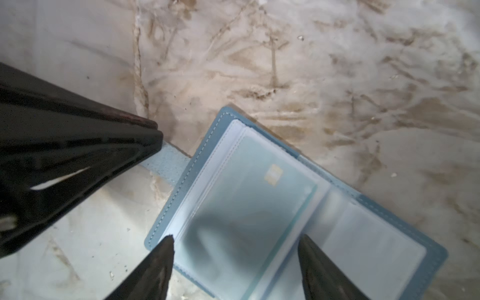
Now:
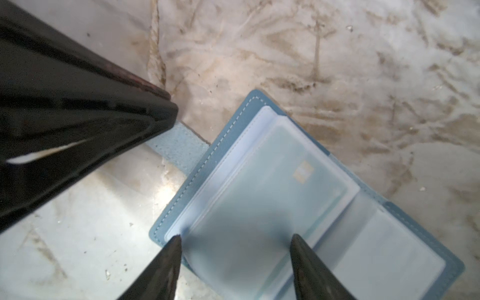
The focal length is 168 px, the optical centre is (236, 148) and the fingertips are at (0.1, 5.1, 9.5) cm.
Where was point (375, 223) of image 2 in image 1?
[349, 215]
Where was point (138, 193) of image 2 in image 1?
[132, 201]
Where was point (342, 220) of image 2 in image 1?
[318, 215]
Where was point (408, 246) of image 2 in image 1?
[385, 236]
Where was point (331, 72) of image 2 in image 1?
[288, 78]
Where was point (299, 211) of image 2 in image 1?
[274, 210]
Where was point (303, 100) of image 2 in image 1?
[266, 106]
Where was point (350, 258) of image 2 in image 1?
[329, 251]
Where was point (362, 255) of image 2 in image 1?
[340, 247]
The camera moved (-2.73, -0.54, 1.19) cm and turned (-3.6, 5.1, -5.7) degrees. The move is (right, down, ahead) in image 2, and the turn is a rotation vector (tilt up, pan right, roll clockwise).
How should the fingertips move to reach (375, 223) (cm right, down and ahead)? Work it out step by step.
In image 1: (349, 215)
Lens distortion: small
Without the rotation = (349, 215) rotated by (3.6, -5.1, 5.7) degrees = (320, 209)
Shift in x = 320 - 375 = -55 px
Pixels from centre = 320 - 236 = 84 px
Depth = (focal length * move right - pixels from centre * move ahead) / shift = (168 * (-2.73) - 84 * 1.19) / (-55) = (-458.64 - 99.96) / (-55) = -558.6 / (-55) = 10.2 cm
Right of the camera ~ 8.5 cm
Down from the camera ~ 4.2 cm
Offset = (right, down, depth) - fingertips = (8.5, 4.2, 10.2) - (0.1, 5.1, 9.5) = (8.4, -0.9, 0.7) cm
Between the fingers? no
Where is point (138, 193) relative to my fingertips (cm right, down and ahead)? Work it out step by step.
In image 1: (132, 201)
Lens distortion: small
Without the rotation = (132, 201) rotated by (3.6, -5.1, 5.7) degrees = (107, 181)
Shift in x = 107 - 138 = -31 px
Pixels from centre = 107 - 236 = -129 px
Depth = (focal length * move right - pixels from centre * move ahead) / shift = (168 * (-2.73) - (-129) * 1.19) / (-31) = (-458.64 - (-153.51)) / (-31) = -305.13 / (-31) = 9.8 cm
Right of the camera ~ -5.7 cm
Down from the camera ~ 2.4 cm
Offset = (right, down, depth) - fingertips = (-5.7, 2.4, 9.8) - (0.1, 5.1, 9.5) = (-5.8, -2.7, 0.3) cm
Between the fingers? no
